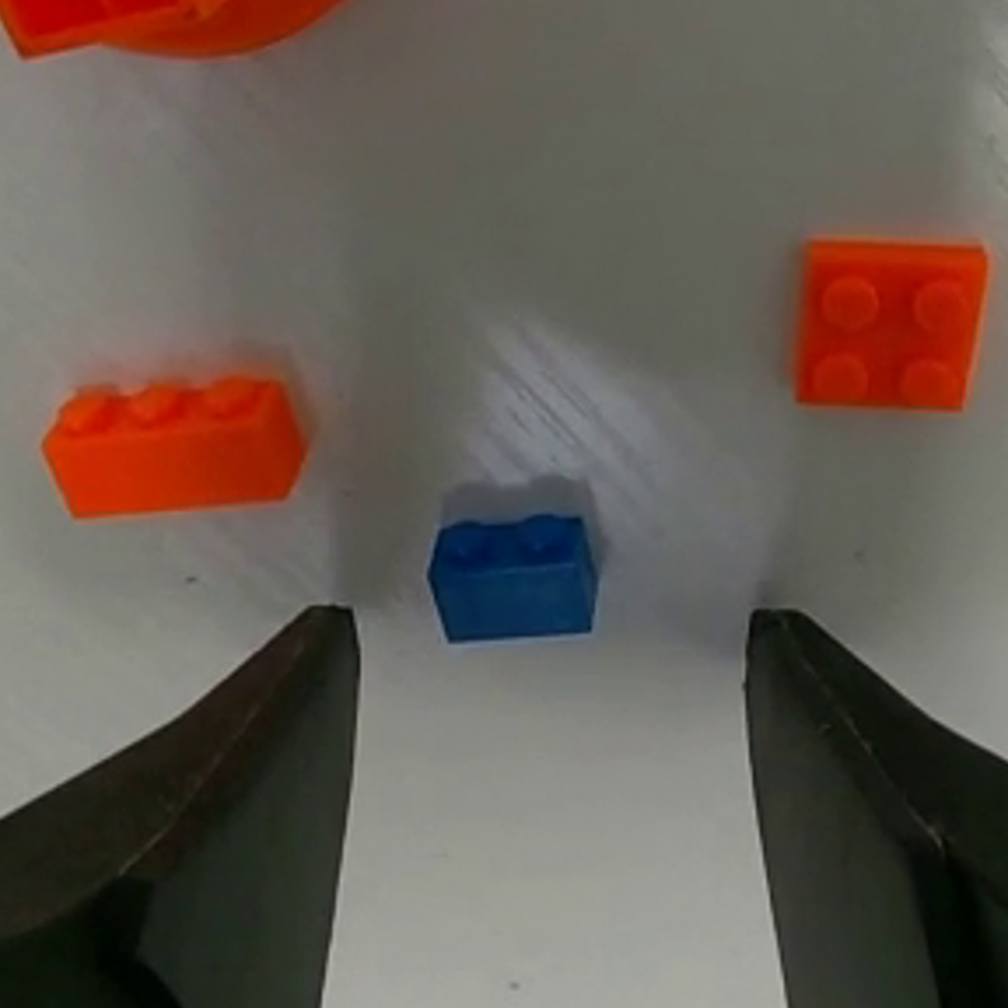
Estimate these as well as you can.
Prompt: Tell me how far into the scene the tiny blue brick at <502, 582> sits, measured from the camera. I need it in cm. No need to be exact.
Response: Approximately 14 cm

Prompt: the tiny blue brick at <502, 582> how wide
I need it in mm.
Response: Approximately 12 mm

